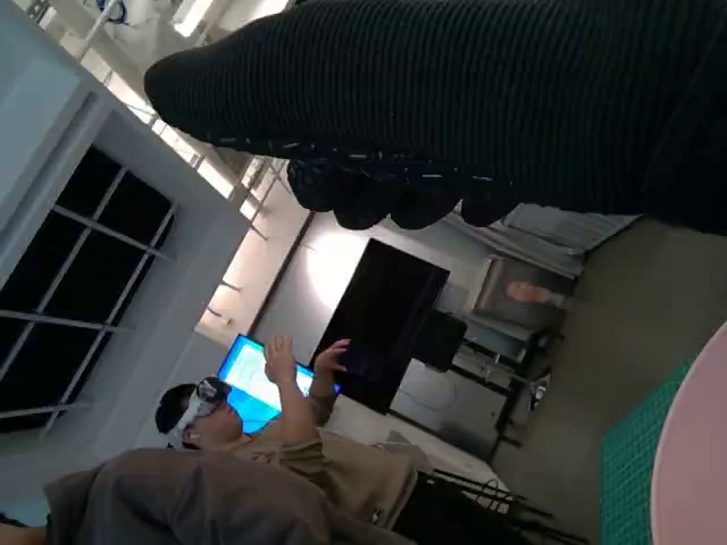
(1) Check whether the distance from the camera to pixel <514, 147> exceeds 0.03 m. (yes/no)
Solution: Yes.
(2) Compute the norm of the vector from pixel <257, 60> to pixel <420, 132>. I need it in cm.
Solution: Somewhere around 3.3 cm.
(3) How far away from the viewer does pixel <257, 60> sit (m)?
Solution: Approximately 0.082 m.
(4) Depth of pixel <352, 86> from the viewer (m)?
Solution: Looks like 0.077 m.
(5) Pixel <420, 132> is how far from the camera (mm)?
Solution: Roughly 75 mm.
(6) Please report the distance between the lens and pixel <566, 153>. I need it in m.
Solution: Pixel <566, 153> sits about 0.066 m away.
